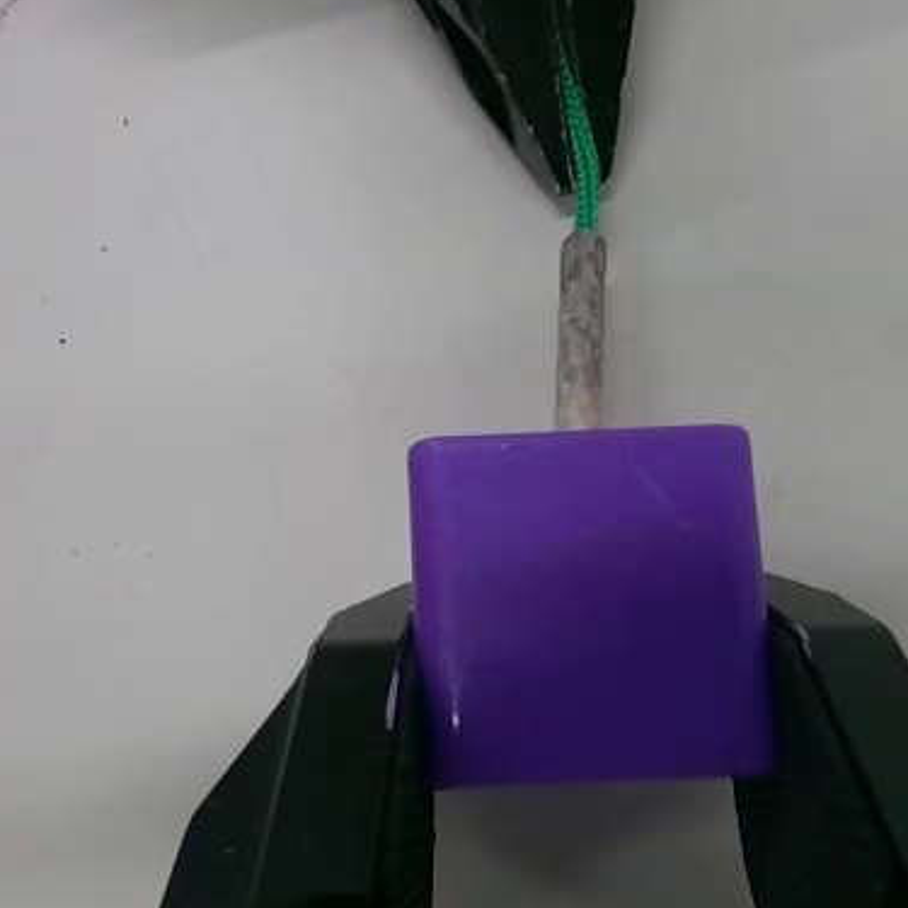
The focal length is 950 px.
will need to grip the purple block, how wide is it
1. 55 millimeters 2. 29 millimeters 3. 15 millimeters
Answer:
2
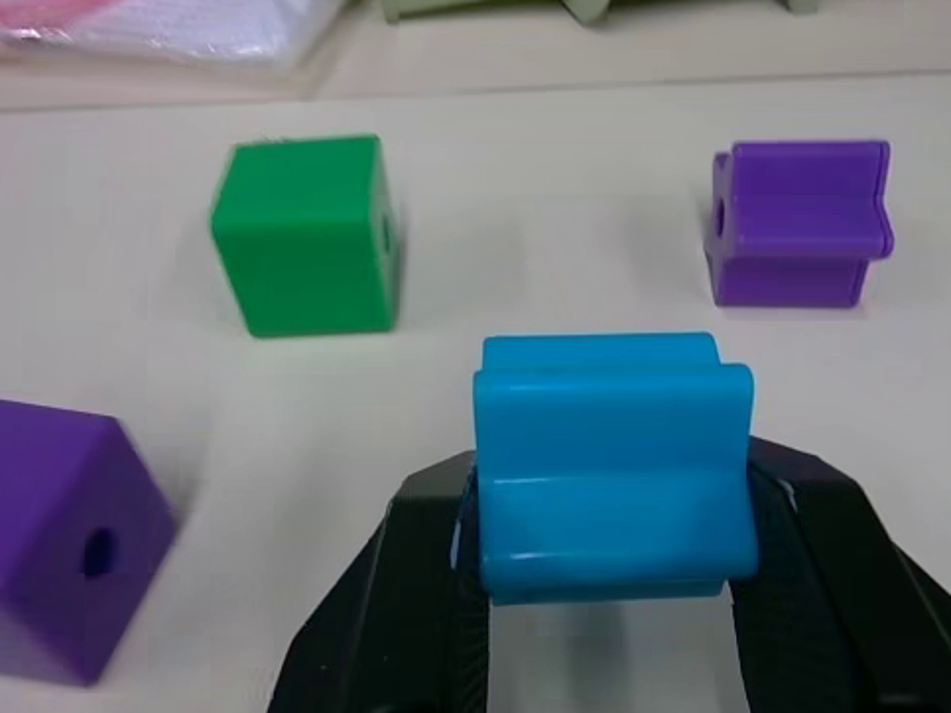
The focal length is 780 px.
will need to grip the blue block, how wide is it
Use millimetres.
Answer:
30 millimeters
